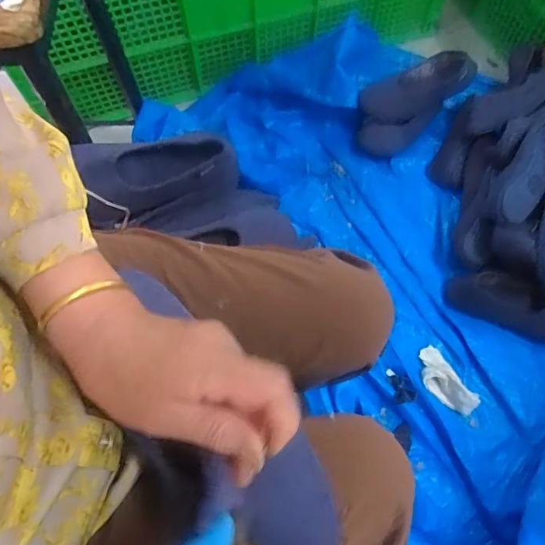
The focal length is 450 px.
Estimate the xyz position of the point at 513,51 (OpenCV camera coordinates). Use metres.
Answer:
(0.617, -0.564, 1.159)

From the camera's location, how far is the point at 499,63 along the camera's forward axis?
121.5 cm

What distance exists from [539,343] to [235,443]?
0.829 m

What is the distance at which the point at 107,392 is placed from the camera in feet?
0.806

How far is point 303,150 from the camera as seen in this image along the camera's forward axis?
3.392ft

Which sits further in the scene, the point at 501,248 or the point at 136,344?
the point at 501,248

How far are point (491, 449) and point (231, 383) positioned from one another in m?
0.730

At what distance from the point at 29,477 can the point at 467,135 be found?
1.003m

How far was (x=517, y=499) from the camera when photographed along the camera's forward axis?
0.729 m

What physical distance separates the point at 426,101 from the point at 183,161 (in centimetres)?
63.8

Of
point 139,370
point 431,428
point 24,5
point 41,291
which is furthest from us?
point 431,428

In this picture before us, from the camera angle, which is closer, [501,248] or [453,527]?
[453,527]

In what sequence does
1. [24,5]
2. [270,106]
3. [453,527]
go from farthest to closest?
1. [270,106]
2. [453,527]
3. [24,5]

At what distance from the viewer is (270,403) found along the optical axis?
0.229 meters

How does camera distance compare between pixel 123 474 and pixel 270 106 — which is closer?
pixel 123 474

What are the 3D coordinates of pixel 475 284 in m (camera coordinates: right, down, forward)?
(0.394, 0.024, 0.865)

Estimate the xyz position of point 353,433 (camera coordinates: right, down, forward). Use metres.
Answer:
(0.064, 0.128, 0.354)

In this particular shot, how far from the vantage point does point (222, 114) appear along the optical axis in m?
1.100

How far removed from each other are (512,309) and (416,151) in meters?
0.403

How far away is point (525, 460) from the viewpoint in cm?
76.0

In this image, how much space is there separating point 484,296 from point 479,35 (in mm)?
797

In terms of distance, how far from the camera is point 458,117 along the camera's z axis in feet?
3.616

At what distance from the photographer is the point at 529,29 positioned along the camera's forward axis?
43.24 inches
